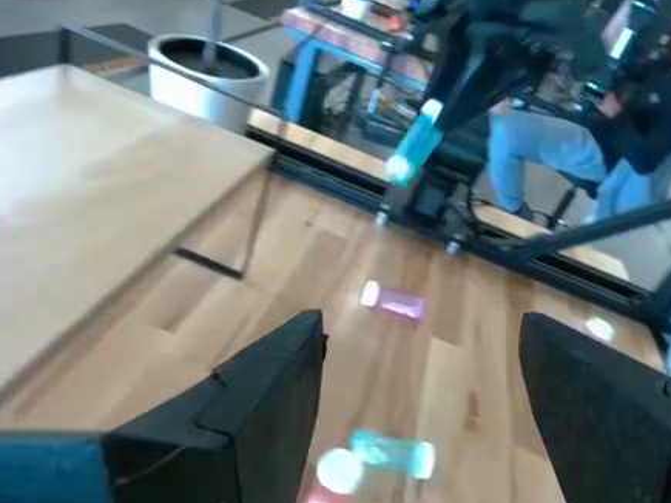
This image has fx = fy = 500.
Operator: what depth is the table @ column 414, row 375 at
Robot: Looks like 47.8 cm.
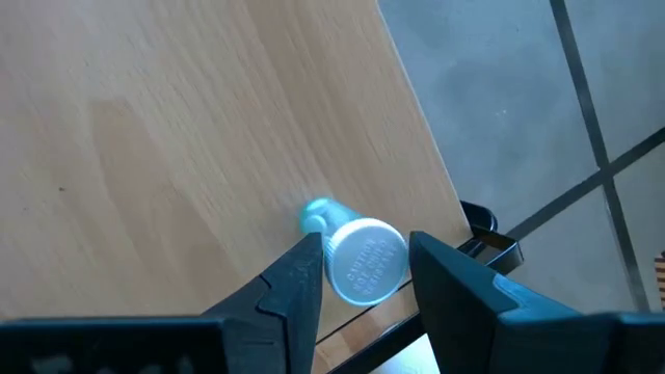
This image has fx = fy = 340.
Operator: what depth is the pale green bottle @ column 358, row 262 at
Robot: Looks like 9.9 cm.
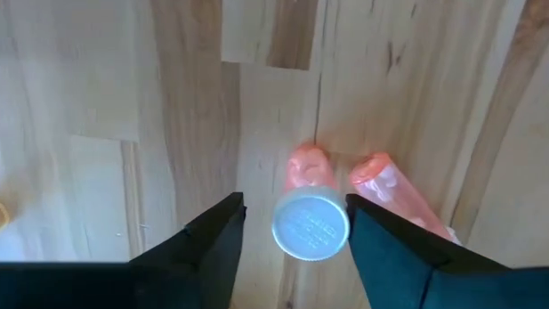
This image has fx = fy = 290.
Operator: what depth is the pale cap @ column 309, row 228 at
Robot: Looks like 9.3 cm.
